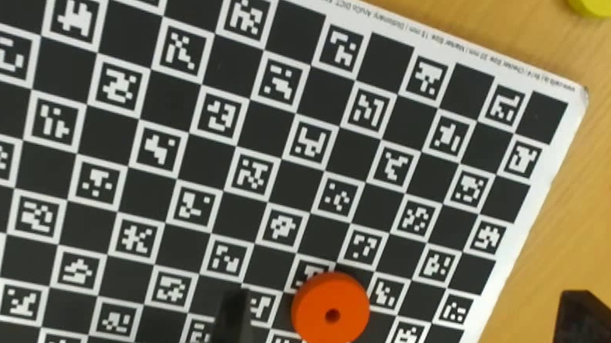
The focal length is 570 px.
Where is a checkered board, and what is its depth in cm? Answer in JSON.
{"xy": [134, 129], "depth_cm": 22.7}
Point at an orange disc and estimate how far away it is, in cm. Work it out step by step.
Pixel: (331, 298)
Opposite edges: (291, 310), (368, 310)
Apparent span = 368 − 291 = 77 px
True span ≈ 3.6 cm
Distance from the camera = focal length × true span ÷ apparent span = 570 × 3.6 ÷ 77 = 26.6 cm
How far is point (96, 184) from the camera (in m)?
0.23
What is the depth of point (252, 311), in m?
0.27
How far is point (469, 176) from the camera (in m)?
0.26
